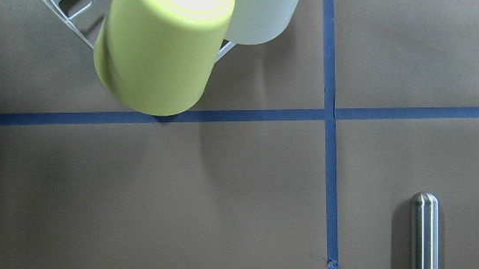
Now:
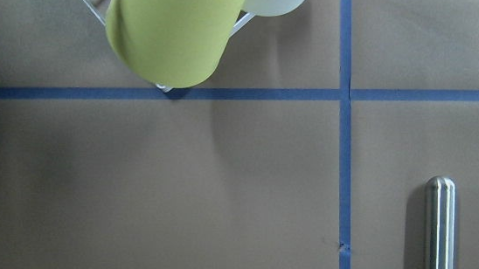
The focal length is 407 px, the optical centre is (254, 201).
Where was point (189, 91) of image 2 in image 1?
[177, 115]
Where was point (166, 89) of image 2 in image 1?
[155, 115]
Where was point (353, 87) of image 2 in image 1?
[338, 107]
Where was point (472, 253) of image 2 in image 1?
[458, 266]
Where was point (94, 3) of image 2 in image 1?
[85, 31]
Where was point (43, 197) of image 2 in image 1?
[37, 220]
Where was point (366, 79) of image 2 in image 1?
[350, 98]
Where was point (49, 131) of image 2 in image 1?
[43, 155]
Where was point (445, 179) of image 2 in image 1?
[428, 195]
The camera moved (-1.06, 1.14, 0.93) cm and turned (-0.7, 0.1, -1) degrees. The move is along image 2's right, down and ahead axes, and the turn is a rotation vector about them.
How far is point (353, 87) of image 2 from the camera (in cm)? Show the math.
Match in image 1: (338, 107)
Lens distortion: small
Without the rotation = (338, 107) rotated by (0.7, -0.1, 1) degrees = (339, 103)
Disparity in y = 103 - 87 = 16 px
Pixels from centre = 103 - 201 = -98 px
Depth = (focal length × move down - pixels from centre × move ahead) / disparity = (407 × 1.14 - (-98) × 0.93) / 16 = (463.98 - (-91.14)) / 16 = 555.12 / 16 = 34.7 cm
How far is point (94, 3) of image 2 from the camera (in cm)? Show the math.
Match in image 1: (85, 31)
Lens distortion: small
Without the rotation = (85, 31) rotated by (0.7, -0.1, 1) degrees = (86, 22)
Disparity in y = 22 - 3 = 19 px
Pixels from centre = 22 - 201 = -179 px
Depth = (focal length × move down - pixels from centre × move ahead) / disparity = (407 × 1.14 - (-179) × 0.93) / 19 = (463.98 - (-166.47)) / 19 = 630.45 / 19 = 33.2 cm
